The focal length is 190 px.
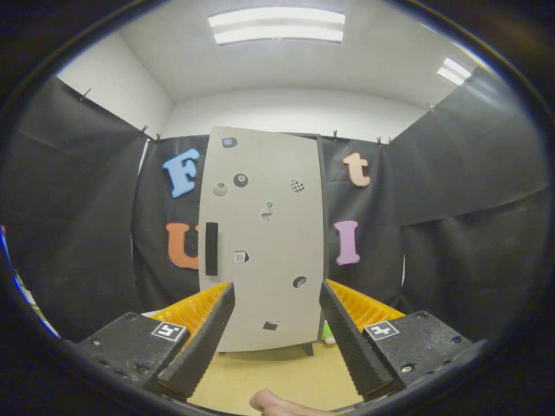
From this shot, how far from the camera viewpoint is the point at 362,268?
3.335 feet

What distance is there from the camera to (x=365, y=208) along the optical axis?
42.03 inches

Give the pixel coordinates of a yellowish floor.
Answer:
[267,375]

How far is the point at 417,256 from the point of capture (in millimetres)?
860

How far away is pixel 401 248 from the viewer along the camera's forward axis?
1003mm

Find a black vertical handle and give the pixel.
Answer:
(211,248)

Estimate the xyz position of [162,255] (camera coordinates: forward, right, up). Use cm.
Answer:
(98.9, -73.2, -34.9)

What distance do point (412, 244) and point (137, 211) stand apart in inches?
71.41

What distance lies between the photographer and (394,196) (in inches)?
42.57

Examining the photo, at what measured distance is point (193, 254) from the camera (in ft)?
3.267

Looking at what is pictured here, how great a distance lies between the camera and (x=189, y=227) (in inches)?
40.78

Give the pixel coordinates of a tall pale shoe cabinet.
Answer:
(267, 230)

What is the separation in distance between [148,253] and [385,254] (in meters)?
1.543

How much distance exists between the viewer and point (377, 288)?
974 mm

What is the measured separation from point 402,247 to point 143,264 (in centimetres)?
173.2

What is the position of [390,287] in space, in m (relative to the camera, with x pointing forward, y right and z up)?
(0.959, 0.760, -0.603)

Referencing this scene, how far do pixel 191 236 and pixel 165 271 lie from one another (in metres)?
0.341
